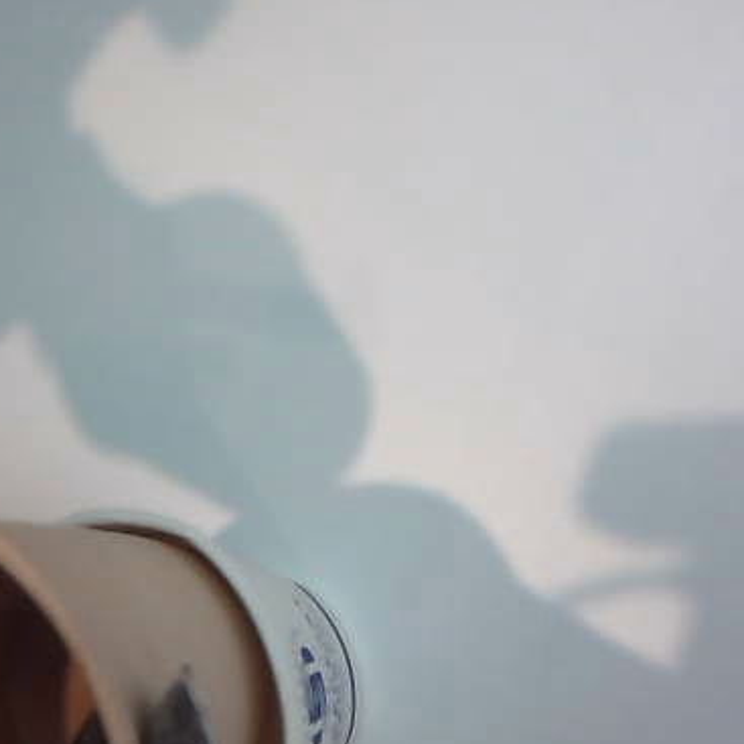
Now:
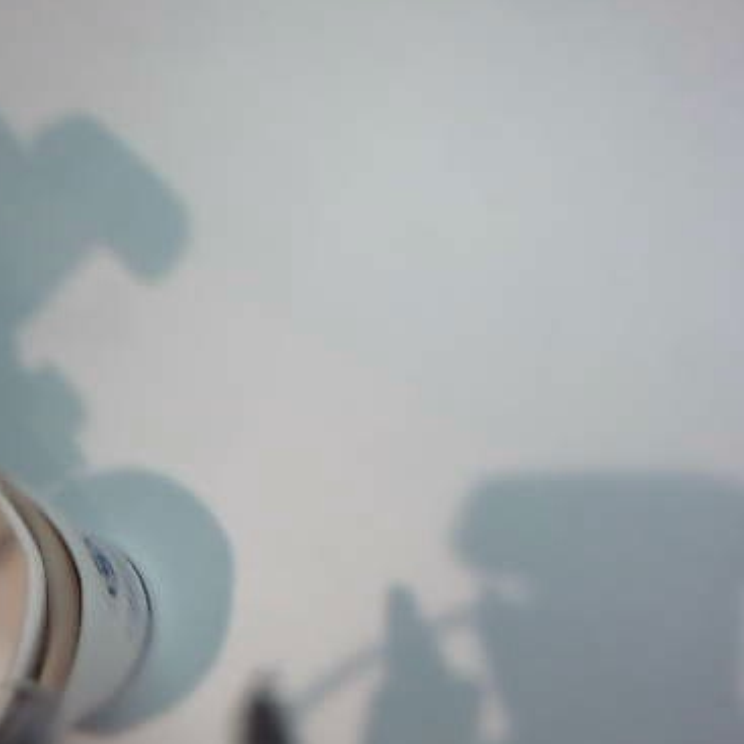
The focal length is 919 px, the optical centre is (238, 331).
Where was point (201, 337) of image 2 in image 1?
[425, 315]
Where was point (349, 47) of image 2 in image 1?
out of view
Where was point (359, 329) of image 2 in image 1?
[649, 322]
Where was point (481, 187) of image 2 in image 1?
out of view
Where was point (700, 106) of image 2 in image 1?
out of view
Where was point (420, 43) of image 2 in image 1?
out of view
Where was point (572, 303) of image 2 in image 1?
out of view
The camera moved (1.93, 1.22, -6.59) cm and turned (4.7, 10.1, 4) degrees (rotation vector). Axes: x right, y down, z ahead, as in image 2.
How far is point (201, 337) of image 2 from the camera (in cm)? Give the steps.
Same point in image 1: (425, 315)
Lens distortion: small
With the camera's turn undone = (425, 315) rotated by (-4.7, -10.1, -4) degrees = (262, 383)
Disparity in x = 262 − 201 = 61 px
Pixels from centre = 262 − 238 = 24 px
Depth = (focal length × move right − pixels from centre × move ahead) ÷ disparity = (919 × 1.93 − 24 × (-6.59)) ÷ 61 = (1773.67 − (-158.16)) ÷ 61 = 1931.83 ÷ 61 = 31.7 cm
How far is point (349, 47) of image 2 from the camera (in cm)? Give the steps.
Same point in image 1: out of view, so can't triangulate
Depth by eye ≈ 33.9 cm
